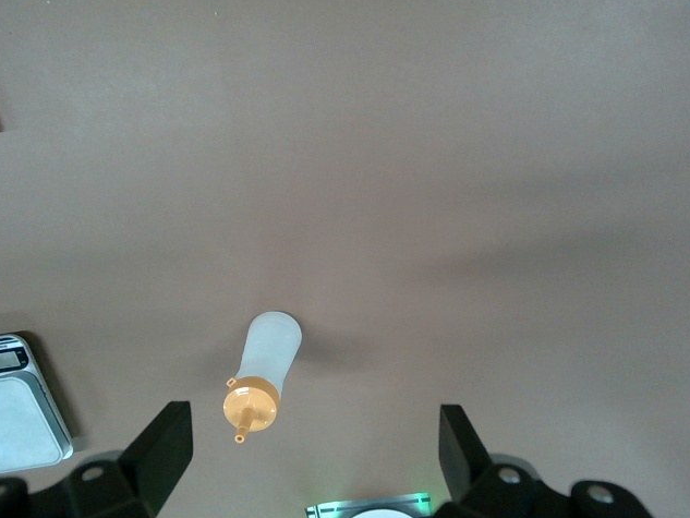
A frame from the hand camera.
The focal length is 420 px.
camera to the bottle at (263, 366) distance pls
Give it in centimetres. 44.6 centimetres
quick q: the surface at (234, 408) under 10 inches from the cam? no
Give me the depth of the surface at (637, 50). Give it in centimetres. 45.7 centimetres
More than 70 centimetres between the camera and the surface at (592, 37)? no
